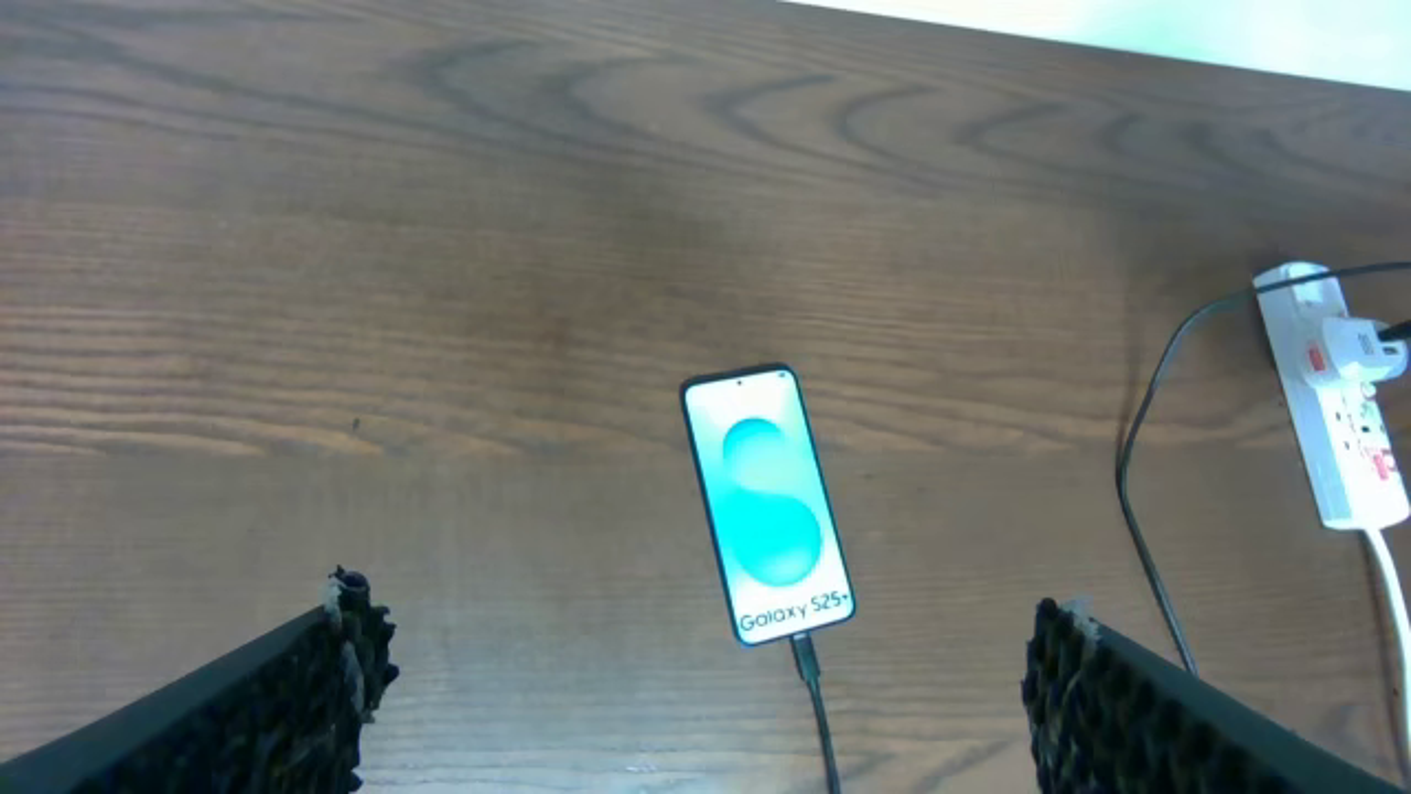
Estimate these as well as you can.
Q1. If the camera were centred on the phone at column 781, row 561 and should pan to centre the socket at column 1339, row 428, which pan direction would be an error, right or left?
A1. left

Q2. If the picture were mirrored top-to-bottom, would the socket at column 1339, row 428 then sit nearer the bottom edge than the phone at column 781, row 561?
A2. yes

Q3. Which arrow key, right or left, moves a cursor on this image from the phone at column 781, row 561 toward the socket at column 1339, row 428?
A3. right

